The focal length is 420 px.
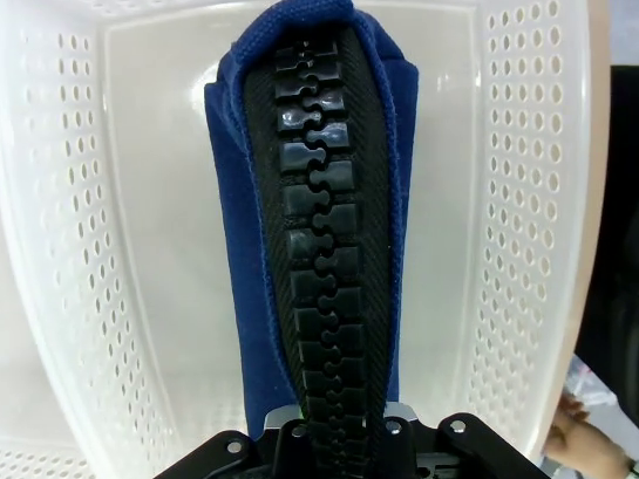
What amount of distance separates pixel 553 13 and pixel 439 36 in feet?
0.21

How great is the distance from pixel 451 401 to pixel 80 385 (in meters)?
0.21

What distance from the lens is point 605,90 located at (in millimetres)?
203

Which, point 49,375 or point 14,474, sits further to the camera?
point 14,474

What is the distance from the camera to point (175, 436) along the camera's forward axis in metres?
0.24

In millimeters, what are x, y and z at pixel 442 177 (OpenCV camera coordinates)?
(62, -32, 208)

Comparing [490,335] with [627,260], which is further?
[627,260]

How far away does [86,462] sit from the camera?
23.2 cm

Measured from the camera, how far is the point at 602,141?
0.21 m

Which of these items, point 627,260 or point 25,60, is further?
point 627,260

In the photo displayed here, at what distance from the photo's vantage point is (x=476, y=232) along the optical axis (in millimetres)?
213

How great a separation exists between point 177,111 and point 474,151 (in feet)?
0.48

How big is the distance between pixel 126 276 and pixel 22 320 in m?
0.08

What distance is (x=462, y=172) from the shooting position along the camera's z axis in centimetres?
20.7

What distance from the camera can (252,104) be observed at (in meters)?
0.07

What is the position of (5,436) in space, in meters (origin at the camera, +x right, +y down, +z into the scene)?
(-0.242, 0.145, 0.236)

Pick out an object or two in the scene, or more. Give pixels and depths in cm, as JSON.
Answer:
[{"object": "pouch", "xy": [306, 233], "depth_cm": 7.3}]

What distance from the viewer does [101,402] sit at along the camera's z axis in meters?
0.17
